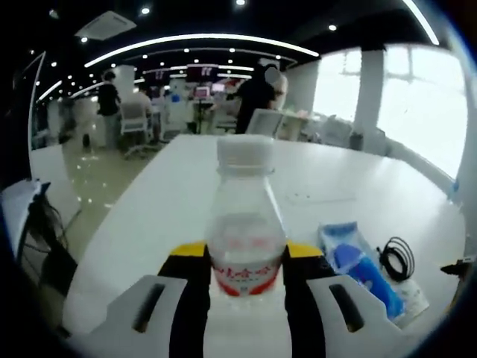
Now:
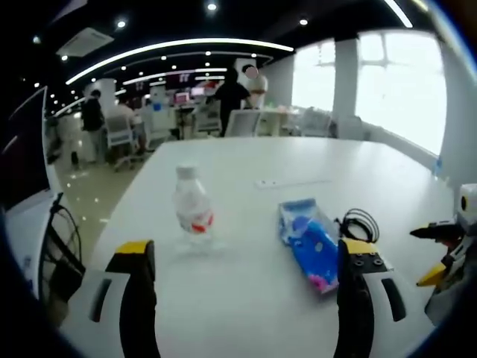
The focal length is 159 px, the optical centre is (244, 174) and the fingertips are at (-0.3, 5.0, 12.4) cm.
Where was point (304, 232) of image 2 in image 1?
[353, 267]
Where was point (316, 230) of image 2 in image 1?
[368, 266]
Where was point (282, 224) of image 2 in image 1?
[323, 251]
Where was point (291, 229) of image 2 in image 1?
[333, 259]
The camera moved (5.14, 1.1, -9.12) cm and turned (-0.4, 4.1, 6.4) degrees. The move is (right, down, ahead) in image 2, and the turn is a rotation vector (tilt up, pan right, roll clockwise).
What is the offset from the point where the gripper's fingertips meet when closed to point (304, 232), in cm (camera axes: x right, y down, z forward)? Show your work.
Same point in image 1: (353, 267)
Lens distortion: too large to triangulate
Depth by eye ≈ 26.5 cm
Right of the camera ≈ 11.0 cm
Down from the camera ≈ 10.6 cm
Offset = (right, down, depth) - fingertips = (11.0, 10.6, 26.5) - (-0.3, 5.0, 12.4) = (11.3, 5.6, 14.1) cm
Between the fingers? no
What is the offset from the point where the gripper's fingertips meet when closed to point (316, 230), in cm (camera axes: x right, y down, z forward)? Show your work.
Same point in image 1: (368, 266)
Lens distortion: too large to triangulate
Depth by eye ≈ 24.7 cm
Right of the camera ≈ 12.6 cm
Down from the camera ≈ 9.9 cm
Offset = (right, down, depth) - fingertips = (12.6, 9.9, 24.7) - (-0.3, 5.0, 12.4) = (12.9, 4.9, 12.3) cm
Between the fingers? no
